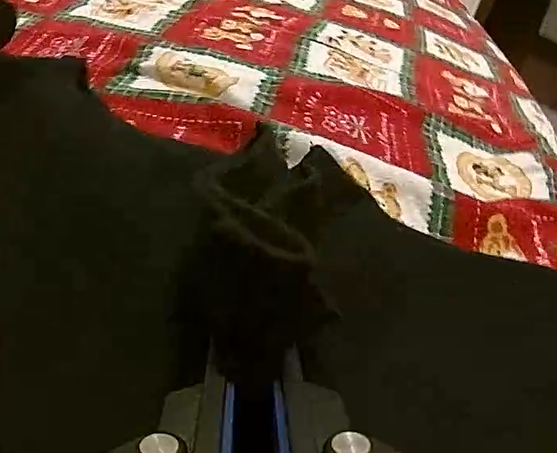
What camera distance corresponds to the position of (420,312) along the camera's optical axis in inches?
6.78

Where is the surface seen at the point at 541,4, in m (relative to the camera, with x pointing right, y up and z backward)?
(2.173, 1.784, -3.322)

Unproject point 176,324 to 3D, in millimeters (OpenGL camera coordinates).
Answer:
(-31, -30, -145)

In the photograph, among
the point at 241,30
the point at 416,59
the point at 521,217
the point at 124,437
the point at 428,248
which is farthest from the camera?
the point at 416,59

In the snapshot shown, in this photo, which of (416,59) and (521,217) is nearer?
(521,217)

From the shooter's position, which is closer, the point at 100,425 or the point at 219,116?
the point at 100,425

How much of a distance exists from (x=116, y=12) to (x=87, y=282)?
29.2 centimetres

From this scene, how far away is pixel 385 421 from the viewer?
0.14 m

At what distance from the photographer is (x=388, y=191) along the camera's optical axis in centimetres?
22.6

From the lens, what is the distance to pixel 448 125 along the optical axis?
1.044ft

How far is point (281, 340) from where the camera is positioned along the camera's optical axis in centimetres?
11.3

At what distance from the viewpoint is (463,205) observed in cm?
22.6

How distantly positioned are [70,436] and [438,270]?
0.473 ft

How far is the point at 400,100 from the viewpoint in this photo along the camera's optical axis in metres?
0.32

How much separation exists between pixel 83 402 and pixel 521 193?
26.0 cm

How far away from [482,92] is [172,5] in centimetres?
28.5

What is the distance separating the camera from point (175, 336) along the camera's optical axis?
0.467 ft

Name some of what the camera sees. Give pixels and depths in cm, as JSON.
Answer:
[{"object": "pants", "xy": [47, 230], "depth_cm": 15.6}]
